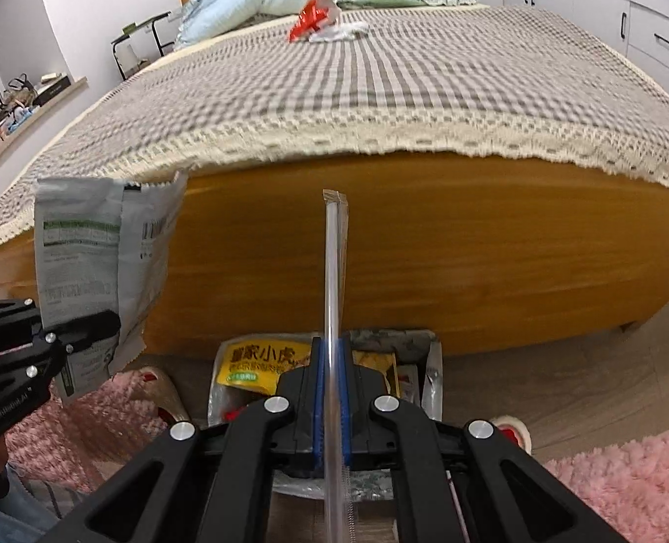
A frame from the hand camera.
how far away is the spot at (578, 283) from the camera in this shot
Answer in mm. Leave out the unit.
282
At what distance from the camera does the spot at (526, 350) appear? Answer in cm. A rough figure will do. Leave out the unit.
46
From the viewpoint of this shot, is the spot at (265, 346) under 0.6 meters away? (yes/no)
yes
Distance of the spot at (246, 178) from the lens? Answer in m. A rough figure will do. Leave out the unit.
0.20
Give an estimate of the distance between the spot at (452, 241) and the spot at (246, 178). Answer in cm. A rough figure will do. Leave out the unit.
17
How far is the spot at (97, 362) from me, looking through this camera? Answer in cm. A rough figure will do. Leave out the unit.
13
